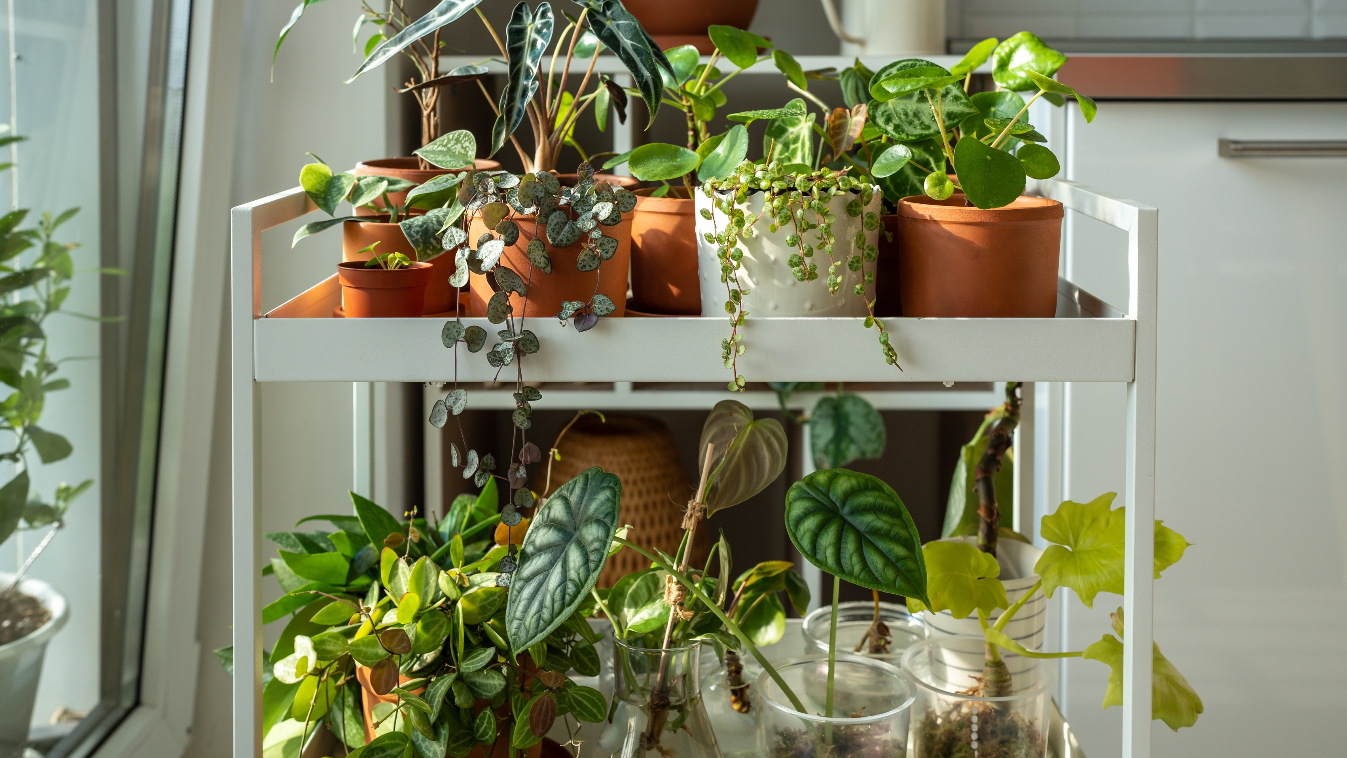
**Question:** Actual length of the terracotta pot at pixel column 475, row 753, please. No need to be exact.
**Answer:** My estimate is 157 mm.

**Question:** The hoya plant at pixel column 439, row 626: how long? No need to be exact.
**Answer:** around 271 mm

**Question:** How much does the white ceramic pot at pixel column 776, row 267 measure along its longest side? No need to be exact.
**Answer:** I make the white ceramic pot at pixel column 776, row 267 about 119 mm.

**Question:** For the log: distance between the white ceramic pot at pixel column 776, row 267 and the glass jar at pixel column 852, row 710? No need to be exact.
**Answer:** ~331 mm

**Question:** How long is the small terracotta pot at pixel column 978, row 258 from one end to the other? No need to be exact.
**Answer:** around 106 mm

